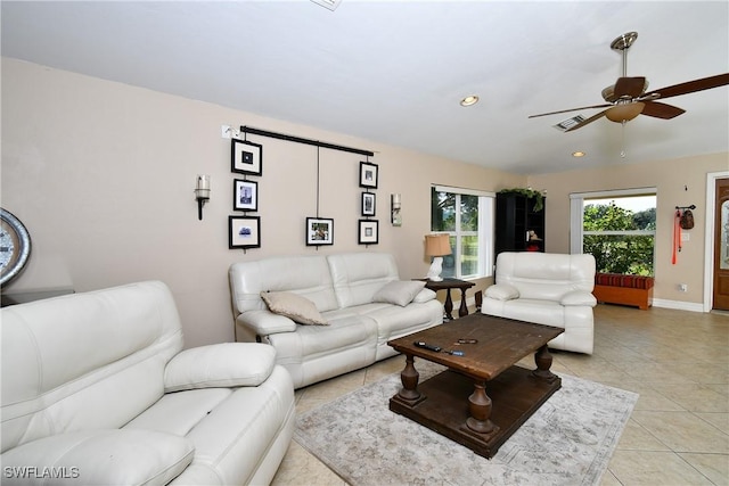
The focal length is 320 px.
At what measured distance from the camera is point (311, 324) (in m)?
2.63

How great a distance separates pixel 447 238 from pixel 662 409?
2568 mm

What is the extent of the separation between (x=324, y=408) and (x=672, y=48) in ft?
11.6

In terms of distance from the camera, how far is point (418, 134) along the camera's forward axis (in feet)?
12.8

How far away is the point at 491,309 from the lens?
11.6 feet

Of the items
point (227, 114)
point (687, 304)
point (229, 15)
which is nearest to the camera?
point (229, 15)

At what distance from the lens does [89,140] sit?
235 centimetres

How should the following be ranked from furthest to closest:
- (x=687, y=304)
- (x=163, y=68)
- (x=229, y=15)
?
1. (x=687, y=304)
2. (x=163, y=68)
3. (x=229, y=15)

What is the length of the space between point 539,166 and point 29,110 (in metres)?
6.52

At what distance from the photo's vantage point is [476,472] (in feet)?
5.37

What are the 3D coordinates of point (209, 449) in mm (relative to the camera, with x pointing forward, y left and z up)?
(1102, 534, -708)

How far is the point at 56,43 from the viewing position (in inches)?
78.2

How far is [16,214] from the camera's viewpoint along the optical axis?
6.96 ft

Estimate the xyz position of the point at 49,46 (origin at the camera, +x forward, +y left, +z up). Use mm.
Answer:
(2004, 1967, 1230)

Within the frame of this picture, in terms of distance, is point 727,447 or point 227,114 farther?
point 227,114

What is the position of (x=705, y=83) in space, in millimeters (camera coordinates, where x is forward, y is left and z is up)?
(2018, -2145, 1003)

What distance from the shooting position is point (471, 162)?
5.27 m

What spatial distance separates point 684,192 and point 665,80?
334 cm

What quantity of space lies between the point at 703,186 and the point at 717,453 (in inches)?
188

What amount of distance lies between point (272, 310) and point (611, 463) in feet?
7.46

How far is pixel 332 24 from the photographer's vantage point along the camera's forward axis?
1.91m

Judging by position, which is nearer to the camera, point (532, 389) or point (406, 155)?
point (532, 389)

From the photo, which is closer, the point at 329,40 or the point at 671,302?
the point at 329,40
